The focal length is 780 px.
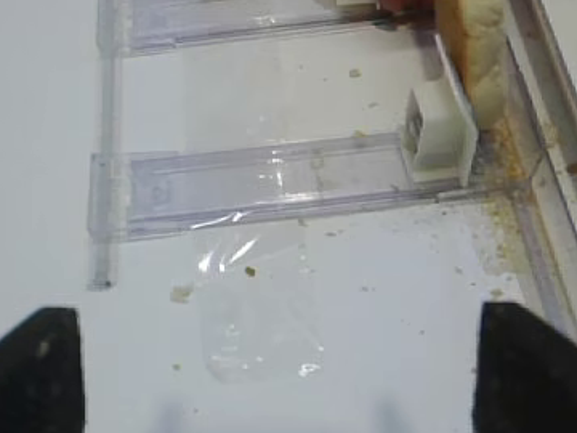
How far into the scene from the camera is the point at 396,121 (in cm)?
34.3

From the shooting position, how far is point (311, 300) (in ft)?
0.989

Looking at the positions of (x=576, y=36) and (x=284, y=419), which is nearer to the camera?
(x=284, y=419)

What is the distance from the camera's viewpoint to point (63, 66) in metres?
0.368

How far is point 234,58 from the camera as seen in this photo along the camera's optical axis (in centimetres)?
36.6

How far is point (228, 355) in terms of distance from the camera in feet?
0.957

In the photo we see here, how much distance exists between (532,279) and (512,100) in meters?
0.085

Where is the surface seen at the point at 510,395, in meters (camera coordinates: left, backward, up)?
(-0.029, -0.103, -0.023)

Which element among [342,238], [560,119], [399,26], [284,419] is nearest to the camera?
[284,419]

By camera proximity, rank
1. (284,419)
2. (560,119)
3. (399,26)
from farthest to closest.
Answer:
(399,26), (560,119), (284,419)

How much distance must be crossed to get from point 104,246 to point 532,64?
0.669ft

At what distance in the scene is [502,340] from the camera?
105 millimetres

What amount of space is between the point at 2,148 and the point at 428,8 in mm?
205

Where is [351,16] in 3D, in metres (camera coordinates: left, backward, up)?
(-0.031, -0.375, 0.096)

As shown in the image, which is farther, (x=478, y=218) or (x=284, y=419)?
(x=478, y=218)

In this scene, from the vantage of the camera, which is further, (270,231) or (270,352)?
(270,231)

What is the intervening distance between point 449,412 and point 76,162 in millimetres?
185

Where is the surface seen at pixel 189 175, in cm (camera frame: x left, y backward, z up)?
(4.2, -33.3, 1.7)

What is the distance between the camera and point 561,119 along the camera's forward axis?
337 millimetres

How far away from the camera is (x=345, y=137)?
340mm

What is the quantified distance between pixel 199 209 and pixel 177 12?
11.5 centimetres

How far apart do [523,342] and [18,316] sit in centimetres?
24.3

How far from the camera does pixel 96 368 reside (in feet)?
0.957
